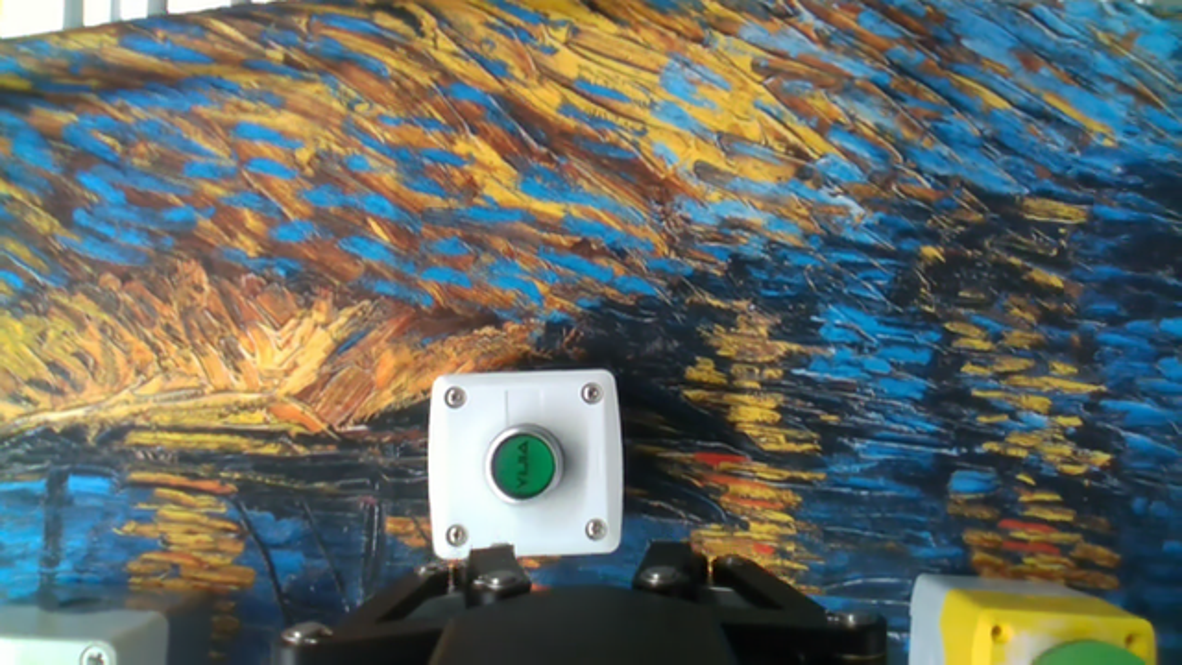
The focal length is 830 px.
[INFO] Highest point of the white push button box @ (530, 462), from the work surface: 8 cm.
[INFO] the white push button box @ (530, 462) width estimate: 7 cm.
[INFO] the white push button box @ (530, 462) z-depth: 31 cm.
